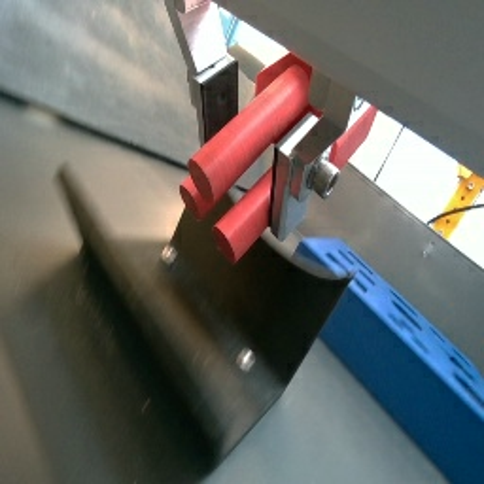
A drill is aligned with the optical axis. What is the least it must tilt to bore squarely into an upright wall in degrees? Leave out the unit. 16
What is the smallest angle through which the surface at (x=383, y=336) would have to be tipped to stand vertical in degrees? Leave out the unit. 2
